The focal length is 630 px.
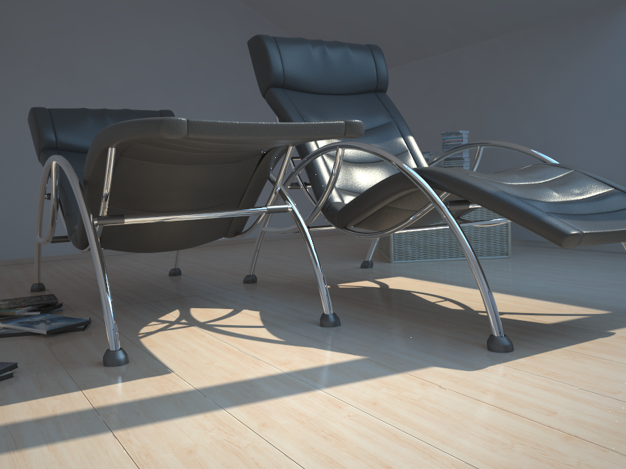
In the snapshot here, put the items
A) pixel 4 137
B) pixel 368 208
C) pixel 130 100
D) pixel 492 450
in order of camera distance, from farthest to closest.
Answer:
pixel 130 100, pixel 4 137, pixel 368 208, pixel 492 450

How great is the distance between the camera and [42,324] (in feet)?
7.59

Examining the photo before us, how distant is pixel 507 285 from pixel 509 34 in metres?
2.34

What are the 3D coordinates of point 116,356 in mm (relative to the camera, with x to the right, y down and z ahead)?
(-580, 361, 1833)

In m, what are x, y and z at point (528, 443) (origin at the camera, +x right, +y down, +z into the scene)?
(0.41, 0.40, 1.19)

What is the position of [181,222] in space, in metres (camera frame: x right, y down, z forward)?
(-0.52, -0.05, 2.48)

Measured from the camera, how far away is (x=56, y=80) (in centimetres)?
476

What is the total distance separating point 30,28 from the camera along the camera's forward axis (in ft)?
15.3

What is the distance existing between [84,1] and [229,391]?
424 centimetres

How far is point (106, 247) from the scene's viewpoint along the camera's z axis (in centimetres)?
247

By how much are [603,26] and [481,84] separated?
102 cm

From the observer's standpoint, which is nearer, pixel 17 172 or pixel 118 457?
pixel 118 457

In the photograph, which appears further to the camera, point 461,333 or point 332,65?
point 332,65

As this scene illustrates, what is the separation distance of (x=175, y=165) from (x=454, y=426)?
1332mm

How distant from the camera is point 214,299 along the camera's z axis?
9.39 feet

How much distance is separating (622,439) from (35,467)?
1115mm

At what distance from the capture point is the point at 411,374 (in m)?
1.64

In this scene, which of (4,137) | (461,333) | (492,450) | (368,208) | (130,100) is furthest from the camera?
(130,100)

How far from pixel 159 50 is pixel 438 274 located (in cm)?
317

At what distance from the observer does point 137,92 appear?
5077 millimetres

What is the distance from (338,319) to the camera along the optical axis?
2233 millimetres

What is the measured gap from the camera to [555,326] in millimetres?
2100

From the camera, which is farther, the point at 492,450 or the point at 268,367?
the point at 268,367
